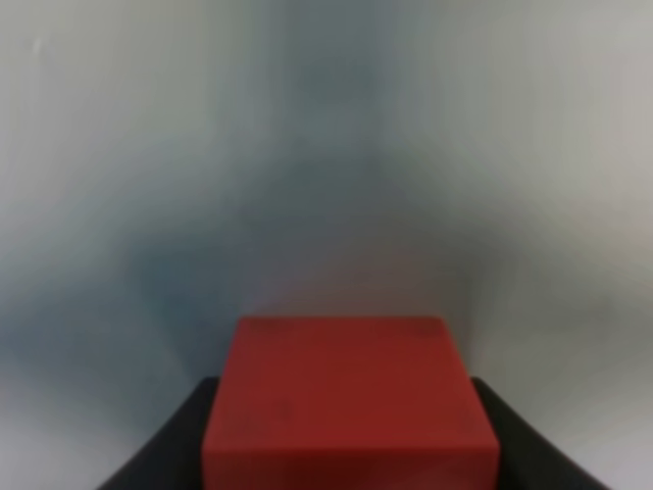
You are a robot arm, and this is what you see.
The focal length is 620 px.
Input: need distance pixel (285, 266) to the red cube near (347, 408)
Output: approx. 2.9 cm
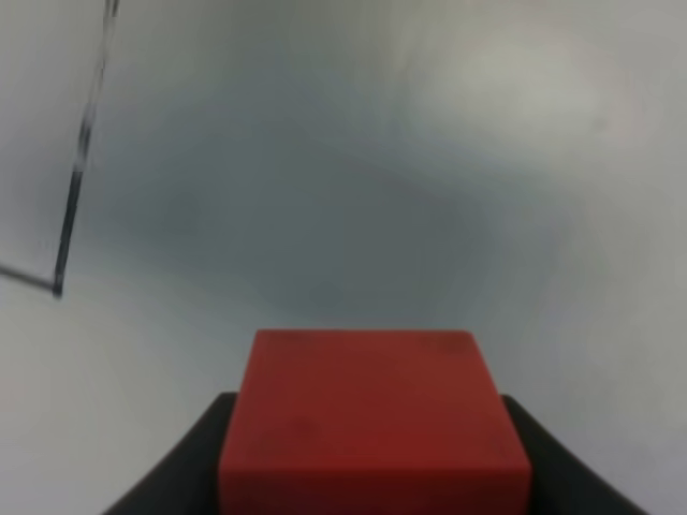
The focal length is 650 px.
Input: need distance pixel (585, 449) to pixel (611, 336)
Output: approx. 3.5 cm
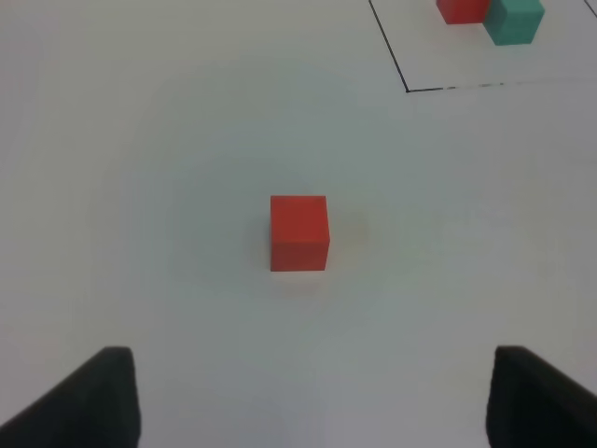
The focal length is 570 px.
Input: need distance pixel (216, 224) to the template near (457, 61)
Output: approx. 27.3 cm
